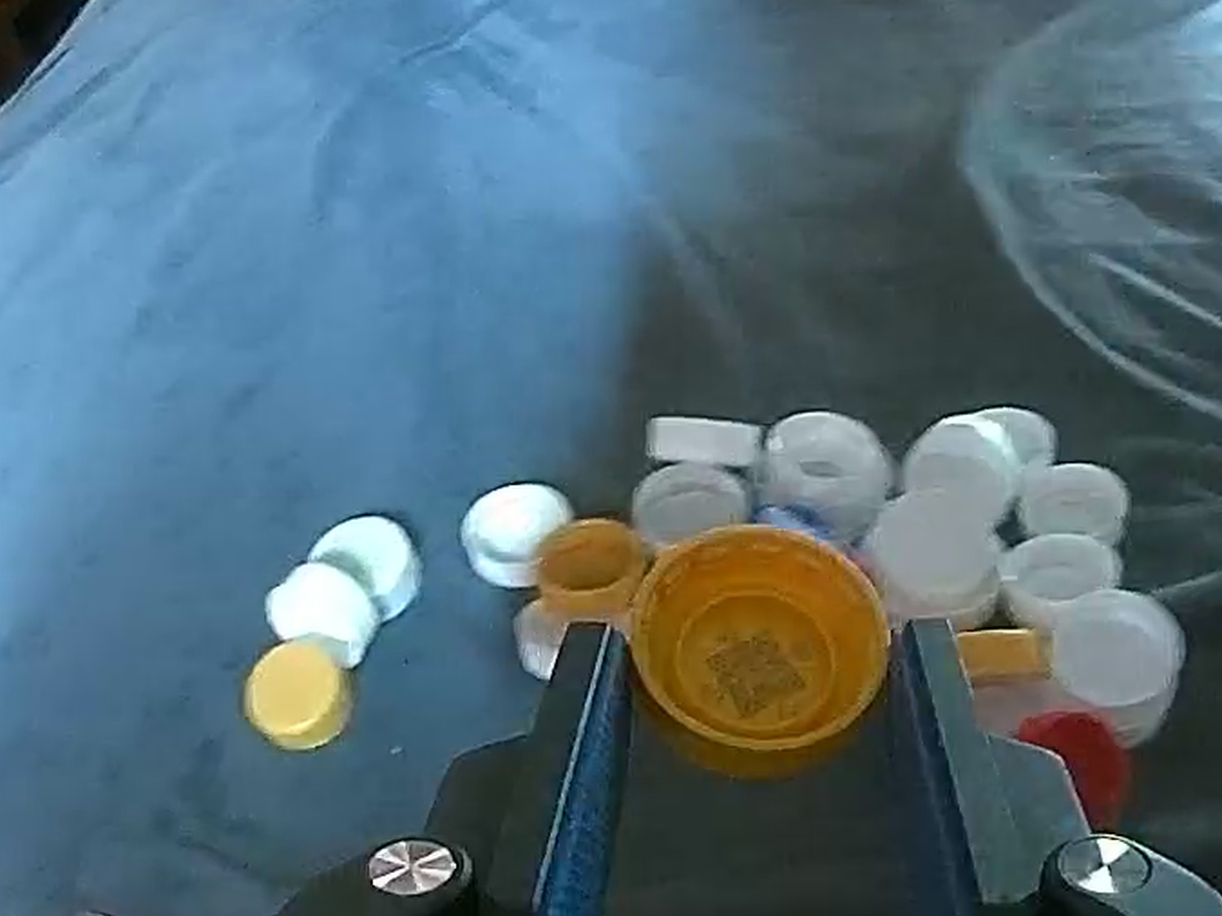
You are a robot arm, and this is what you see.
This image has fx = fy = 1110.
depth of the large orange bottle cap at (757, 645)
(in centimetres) 12.0 centimetres.
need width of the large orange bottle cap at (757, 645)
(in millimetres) 28 millimetres.
